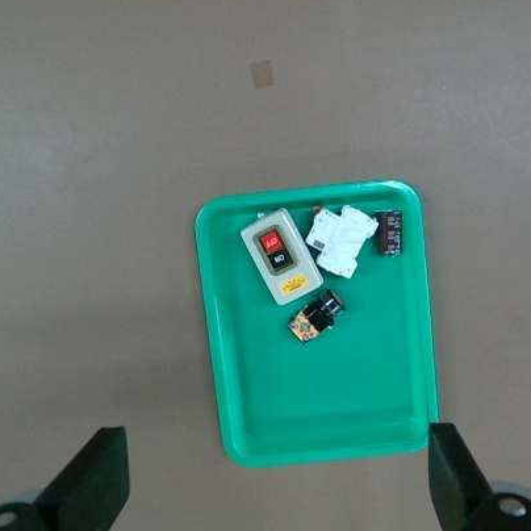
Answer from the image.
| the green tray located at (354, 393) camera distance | 637 mm |
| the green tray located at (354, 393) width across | 263 mm |
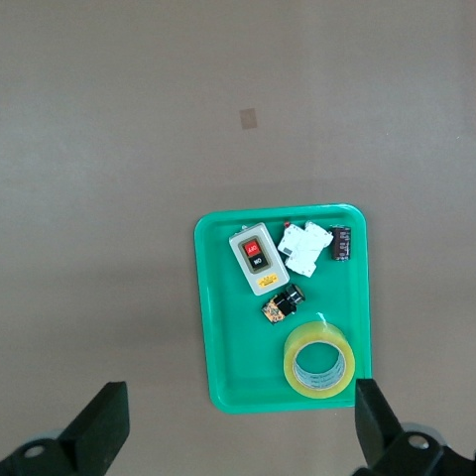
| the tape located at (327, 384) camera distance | 610 mm |
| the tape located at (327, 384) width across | 109 mm |
